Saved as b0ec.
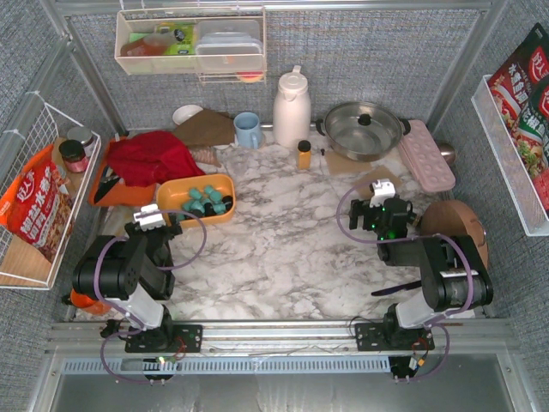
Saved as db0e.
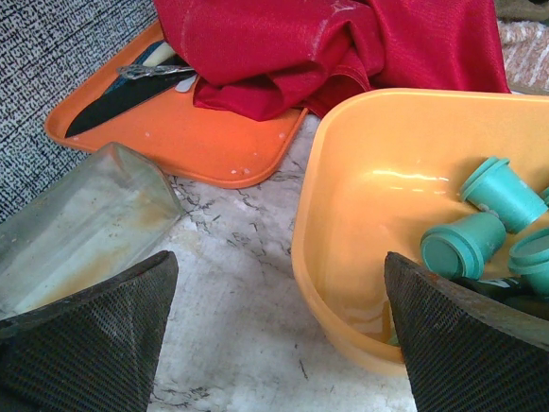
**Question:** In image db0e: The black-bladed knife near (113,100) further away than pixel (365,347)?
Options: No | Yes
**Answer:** Yes

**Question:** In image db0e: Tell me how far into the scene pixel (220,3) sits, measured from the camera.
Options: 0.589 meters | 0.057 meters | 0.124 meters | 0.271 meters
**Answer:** 0.271 meters

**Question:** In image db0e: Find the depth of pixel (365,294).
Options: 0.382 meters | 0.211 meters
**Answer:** 0.211 meters

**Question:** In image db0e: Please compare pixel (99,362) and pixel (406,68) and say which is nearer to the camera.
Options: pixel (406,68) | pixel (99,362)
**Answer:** pixel (99,362)

